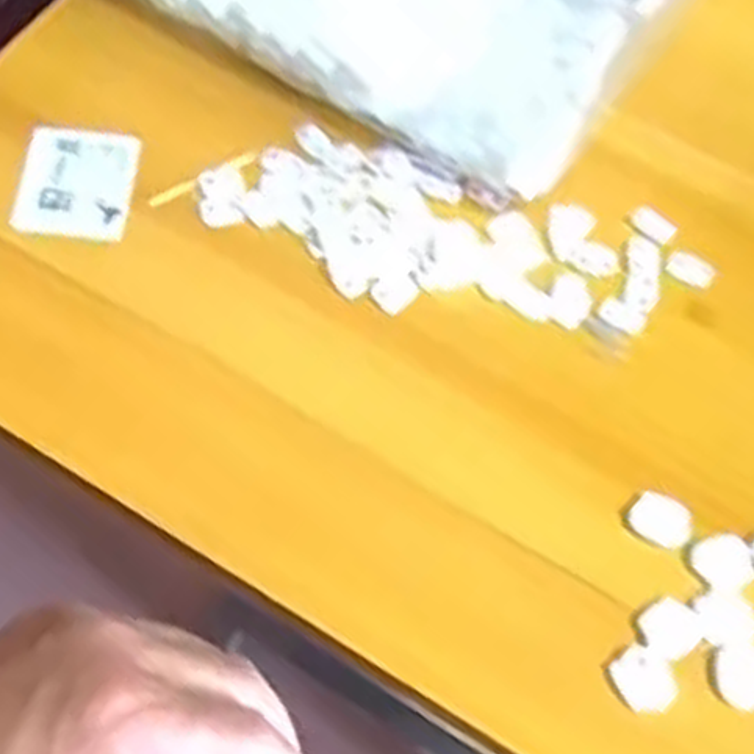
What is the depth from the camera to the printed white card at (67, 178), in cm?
55.9
